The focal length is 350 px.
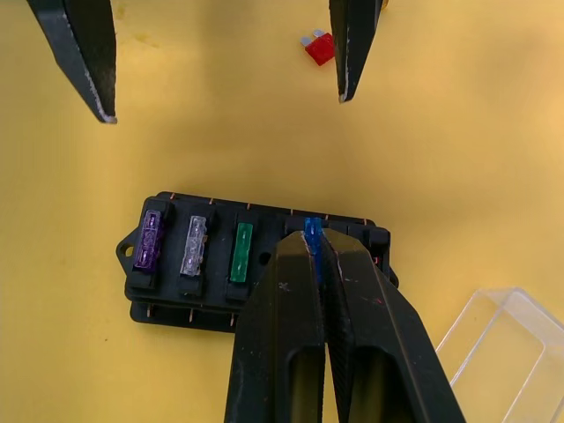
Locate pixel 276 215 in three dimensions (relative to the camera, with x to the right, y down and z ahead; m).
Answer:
(-0.002, 0.002, 0.136)

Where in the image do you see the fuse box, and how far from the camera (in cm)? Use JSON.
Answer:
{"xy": [176, 286], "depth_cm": 12.5}

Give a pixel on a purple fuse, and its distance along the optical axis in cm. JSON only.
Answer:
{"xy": [148, 242], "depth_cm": 12.4}

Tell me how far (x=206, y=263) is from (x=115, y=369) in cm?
5.7

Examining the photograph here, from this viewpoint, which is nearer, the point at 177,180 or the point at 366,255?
the point at 366,255

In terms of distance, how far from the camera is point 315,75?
18.8 centimetres

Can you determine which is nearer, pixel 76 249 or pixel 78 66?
pixel 78 66

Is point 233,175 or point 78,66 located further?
point 233,175

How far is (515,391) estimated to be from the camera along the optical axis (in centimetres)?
14.6

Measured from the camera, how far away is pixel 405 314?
0.213ft

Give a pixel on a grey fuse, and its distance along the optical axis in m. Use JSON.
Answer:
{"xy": [193, 246], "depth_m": 0.126}

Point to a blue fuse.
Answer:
[311,237]

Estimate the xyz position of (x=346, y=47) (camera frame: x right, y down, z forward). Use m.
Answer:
(0.019, -0.047, 0.099)

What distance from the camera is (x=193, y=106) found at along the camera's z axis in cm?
17.2

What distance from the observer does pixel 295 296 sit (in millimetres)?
65

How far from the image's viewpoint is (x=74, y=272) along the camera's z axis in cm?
14.2

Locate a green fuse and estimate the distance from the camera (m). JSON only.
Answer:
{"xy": [239, 252], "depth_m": 0.127}

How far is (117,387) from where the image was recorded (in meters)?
0.13

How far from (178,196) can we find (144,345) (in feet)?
0.20

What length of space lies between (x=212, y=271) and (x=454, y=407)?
0.298 feet

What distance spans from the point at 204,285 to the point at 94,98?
0.230 ft

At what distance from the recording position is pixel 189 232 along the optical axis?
12.7 centimetres

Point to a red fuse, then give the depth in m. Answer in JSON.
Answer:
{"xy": [321, 48], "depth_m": 0.186}
